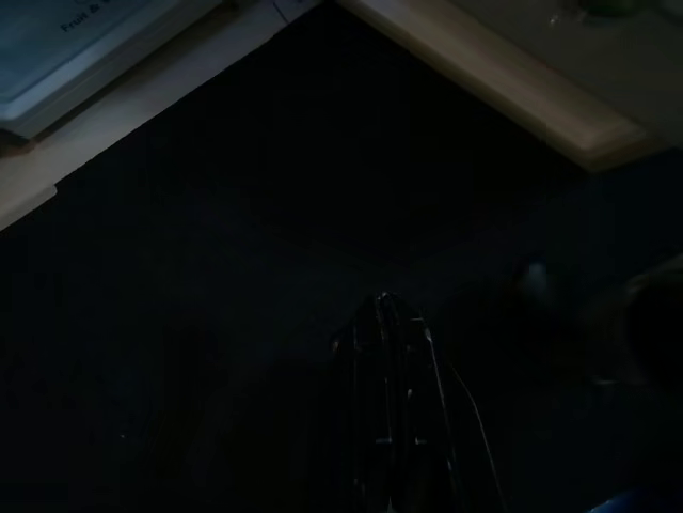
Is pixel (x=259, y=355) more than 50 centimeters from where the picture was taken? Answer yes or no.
yes
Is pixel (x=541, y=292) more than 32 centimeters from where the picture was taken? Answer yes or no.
yes
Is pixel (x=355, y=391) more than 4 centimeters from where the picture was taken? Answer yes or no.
yes
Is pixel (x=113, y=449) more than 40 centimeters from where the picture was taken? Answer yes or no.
yes
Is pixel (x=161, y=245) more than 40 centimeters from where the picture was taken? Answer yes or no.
yes
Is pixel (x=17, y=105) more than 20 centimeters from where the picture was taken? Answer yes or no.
yes
